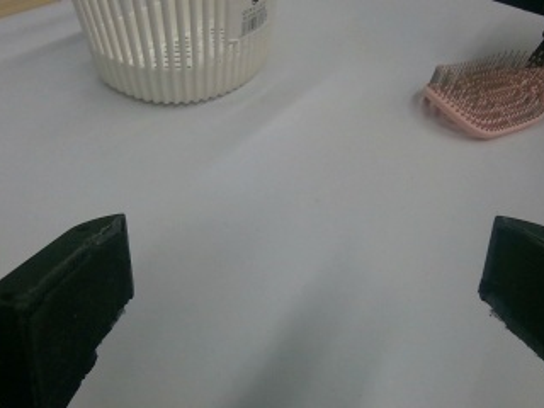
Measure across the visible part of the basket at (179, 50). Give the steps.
Real span ≈ 12.9 cm
Edge pixels: (92, 51), (267, 51)
Span in pixels = 267 − 92 = 175 px
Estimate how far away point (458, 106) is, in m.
0.296
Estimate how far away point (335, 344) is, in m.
0.177
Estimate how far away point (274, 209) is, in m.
0.224
